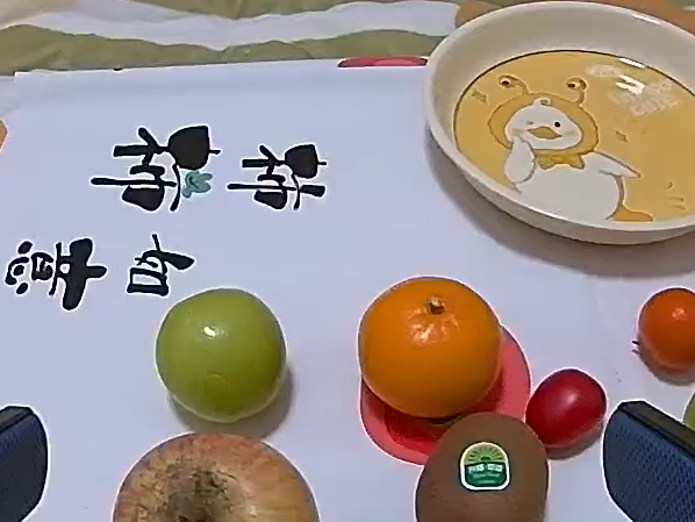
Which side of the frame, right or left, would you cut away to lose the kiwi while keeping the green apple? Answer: Right
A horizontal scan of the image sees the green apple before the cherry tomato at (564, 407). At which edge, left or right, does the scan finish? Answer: Right
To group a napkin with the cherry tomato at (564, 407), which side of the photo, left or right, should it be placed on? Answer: Right
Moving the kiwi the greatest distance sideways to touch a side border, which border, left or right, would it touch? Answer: Left
